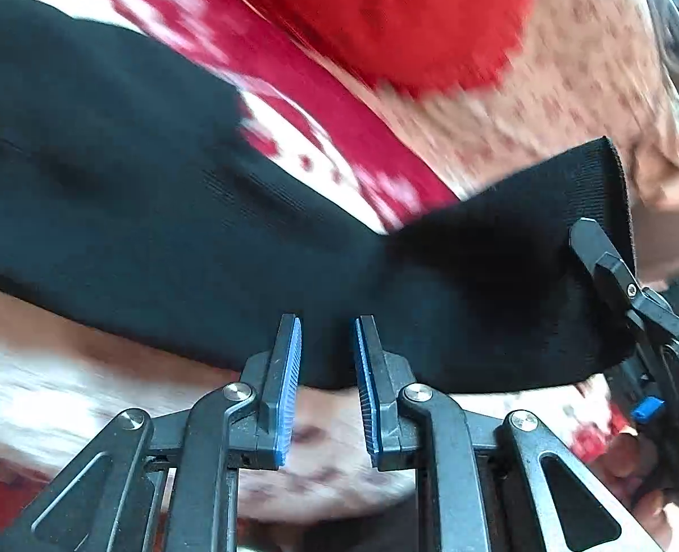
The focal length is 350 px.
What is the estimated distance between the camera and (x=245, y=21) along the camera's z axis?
232 mm

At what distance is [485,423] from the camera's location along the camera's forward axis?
72mm

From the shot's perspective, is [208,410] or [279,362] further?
[279,362]

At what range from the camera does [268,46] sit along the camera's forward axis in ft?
0.804

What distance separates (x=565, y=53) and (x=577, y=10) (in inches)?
3.77

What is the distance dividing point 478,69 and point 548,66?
0.861 ft

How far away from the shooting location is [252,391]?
2.99 inches

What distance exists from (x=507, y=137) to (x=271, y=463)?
65.4 cm

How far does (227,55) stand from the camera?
8.34 inches

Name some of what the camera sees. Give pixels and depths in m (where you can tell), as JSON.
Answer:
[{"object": "red-and-white blanket", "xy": [275, 61], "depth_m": 0.246}, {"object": "black pants", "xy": [104, 157]}]

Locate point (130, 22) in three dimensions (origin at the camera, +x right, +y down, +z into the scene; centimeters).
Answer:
(-14.0, -16.6, 15.6)

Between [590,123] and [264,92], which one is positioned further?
[590,123]

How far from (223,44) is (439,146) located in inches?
15.85

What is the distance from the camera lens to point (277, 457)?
6.5 centimetres

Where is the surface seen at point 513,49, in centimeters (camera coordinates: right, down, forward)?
(24.3, -30.1, 35.9)

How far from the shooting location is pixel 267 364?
0.089m

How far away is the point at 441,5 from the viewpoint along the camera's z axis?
290 millimetres

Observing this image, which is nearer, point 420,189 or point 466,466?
point 466,466
